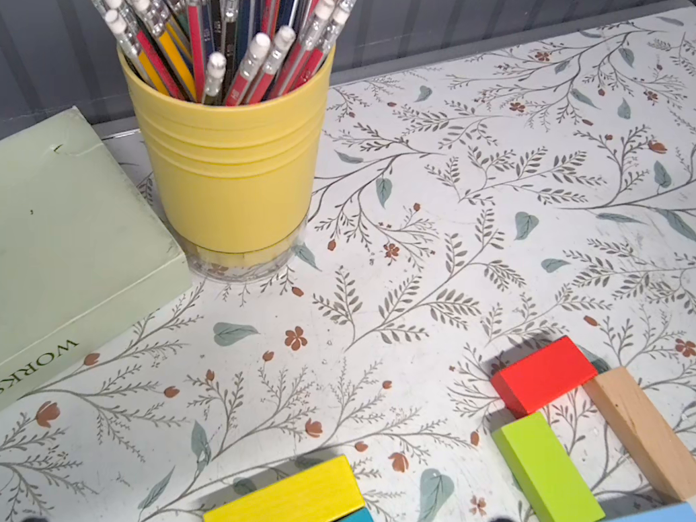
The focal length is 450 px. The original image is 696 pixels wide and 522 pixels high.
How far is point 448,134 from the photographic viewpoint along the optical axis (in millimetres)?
462

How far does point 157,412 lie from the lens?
0.28 meters

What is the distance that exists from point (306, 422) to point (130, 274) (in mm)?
148

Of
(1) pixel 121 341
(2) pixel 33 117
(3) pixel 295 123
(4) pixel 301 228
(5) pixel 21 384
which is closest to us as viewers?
(3) pixel 295 123

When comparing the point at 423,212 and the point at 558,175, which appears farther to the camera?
the point at 558,175

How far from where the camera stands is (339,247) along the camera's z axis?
0.37 m

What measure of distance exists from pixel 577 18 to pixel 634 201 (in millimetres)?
309

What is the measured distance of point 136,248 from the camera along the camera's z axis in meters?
0.29

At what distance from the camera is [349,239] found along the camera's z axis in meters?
0.38

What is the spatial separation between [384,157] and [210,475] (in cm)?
29.6

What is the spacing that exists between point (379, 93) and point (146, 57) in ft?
1.03

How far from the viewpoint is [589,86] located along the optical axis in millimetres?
531

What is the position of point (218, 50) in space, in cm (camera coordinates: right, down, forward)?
(-6.7, -9.9, 22.5)

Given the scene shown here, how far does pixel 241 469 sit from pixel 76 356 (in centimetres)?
13.3

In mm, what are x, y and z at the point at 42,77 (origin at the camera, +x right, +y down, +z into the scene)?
(-280, -159, 377)

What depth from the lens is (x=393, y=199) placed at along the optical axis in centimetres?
40.8

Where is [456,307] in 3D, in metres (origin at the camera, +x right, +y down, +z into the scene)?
(0.077, 0.034, 0.358)

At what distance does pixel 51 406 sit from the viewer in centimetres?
26.4

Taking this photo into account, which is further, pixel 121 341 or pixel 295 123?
pixel 121 341

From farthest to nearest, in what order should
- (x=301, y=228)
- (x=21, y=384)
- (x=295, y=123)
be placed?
(x=301, y=228) > (x=21, y=384) > (x=295, y=123)

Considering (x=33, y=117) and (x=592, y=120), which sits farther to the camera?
(x=592, y=120)

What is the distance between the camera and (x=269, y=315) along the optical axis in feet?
1.07

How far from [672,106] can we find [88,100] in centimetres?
58.3
